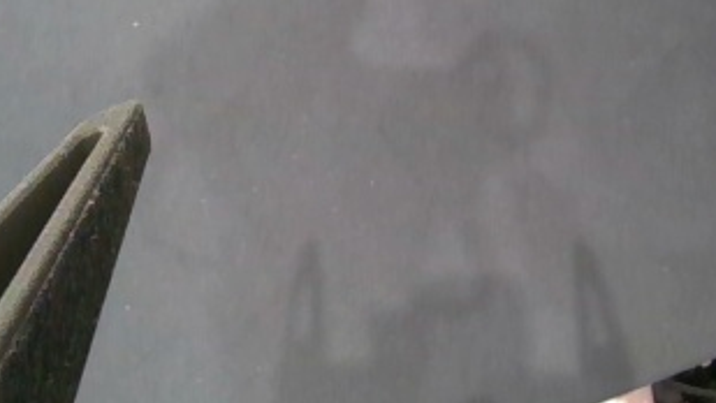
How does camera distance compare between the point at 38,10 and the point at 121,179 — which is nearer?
the point at 121,179

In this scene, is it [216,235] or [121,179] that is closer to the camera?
[121,179]

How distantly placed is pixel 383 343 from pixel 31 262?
22.4cm

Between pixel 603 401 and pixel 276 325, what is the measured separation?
131 millimetres

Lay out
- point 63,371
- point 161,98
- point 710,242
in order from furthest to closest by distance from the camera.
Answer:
point 161,98 > point 710,242 > point 63,371

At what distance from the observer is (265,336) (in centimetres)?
30.6

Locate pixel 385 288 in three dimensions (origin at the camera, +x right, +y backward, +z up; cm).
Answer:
(1.1, -30.2, -3.4)

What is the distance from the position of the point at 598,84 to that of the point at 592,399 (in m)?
0.12

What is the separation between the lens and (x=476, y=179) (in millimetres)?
301

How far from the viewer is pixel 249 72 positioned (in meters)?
0.31

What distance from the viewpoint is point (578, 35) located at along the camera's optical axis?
0.30m

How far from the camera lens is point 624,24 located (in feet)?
0.98

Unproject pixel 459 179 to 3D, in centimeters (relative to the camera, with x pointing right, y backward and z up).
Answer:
(4.1, -30.2, 0.9)

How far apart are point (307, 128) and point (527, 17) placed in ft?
0.33

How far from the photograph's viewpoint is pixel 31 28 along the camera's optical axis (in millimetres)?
322

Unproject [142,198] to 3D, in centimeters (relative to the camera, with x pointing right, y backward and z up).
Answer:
(-8.8, -31.2, 0.2)

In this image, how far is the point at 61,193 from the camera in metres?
0.10

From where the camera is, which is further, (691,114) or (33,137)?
(33,137)

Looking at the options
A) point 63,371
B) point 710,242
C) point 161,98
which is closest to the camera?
point 63,371

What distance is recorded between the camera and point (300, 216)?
0.31 m

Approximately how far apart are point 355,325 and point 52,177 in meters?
0.21

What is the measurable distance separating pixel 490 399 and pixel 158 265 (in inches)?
5.62

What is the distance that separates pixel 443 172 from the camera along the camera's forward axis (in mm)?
303
